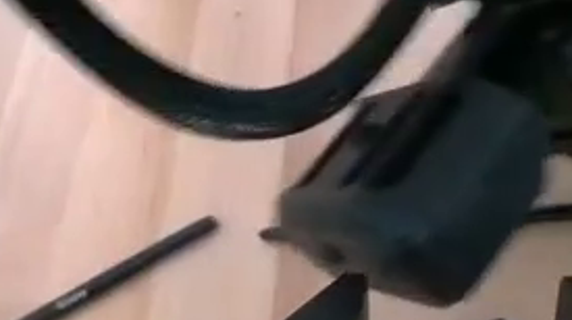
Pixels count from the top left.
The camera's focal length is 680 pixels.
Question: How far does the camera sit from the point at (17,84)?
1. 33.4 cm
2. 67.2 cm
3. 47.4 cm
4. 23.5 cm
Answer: 1. 33.4 cm

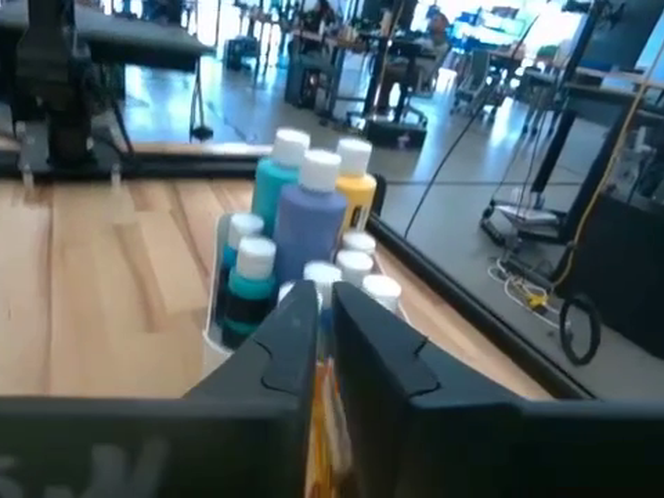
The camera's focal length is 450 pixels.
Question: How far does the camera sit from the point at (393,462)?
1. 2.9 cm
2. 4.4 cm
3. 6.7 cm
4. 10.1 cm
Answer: 3. 6.7 cm

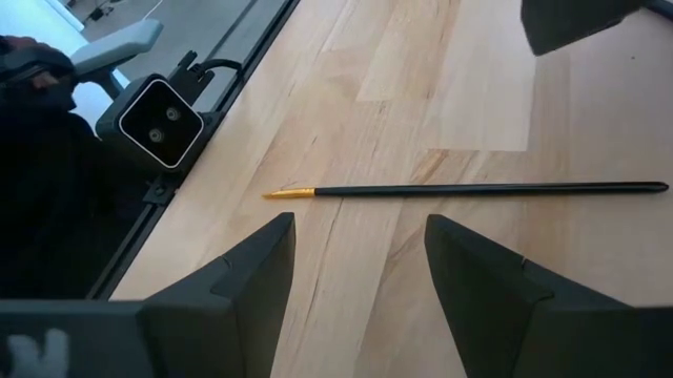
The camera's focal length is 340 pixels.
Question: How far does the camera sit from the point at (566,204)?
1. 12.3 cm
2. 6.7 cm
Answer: 1. 12.3 cm

